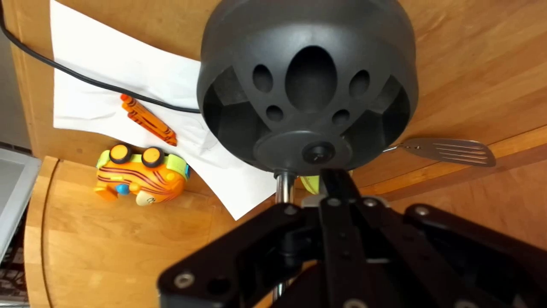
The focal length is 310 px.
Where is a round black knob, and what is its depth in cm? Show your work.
Position in the image: (319, 152)
Edges: (303, 157), (334, 150)
Span in pixels = sqrt((334 - 303)^2 + (157 - 150)^2) = 32 px
Actual span: about 2.2 cm
Distance from the camera = focal length * actual span / span in pixels = 310 * 2.2 / 32 = 21.3 cm
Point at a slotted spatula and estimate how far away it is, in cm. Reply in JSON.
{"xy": [449, 152], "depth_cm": 35.0}
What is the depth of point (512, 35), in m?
0.225
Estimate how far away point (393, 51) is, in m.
0.184
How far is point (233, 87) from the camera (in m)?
0.262
